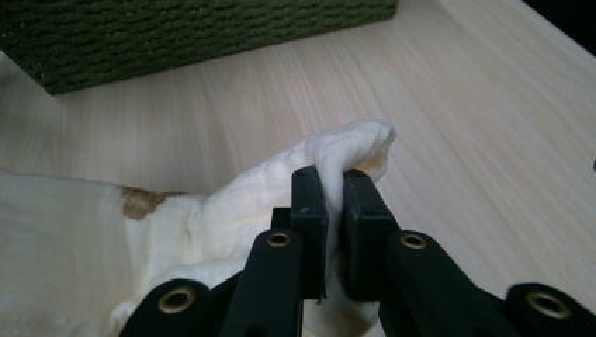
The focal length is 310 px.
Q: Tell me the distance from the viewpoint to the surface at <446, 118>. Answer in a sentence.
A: The surface at <446, 118> has a depth from the camera of 273 millimetres.
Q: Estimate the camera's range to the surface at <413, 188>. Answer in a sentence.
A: The distance from the camera to the surface at <413, 188> is 237 millimetres.
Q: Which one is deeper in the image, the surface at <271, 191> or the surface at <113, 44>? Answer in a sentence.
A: Of the pair the surface at <113, 44> and the surface at <271, 191>, the one farther out is the surface at <113, 44>.
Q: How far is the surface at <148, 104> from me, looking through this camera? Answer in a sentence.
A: Looking through the camera, the surface at <148, 104> is about 295 millimetres away.
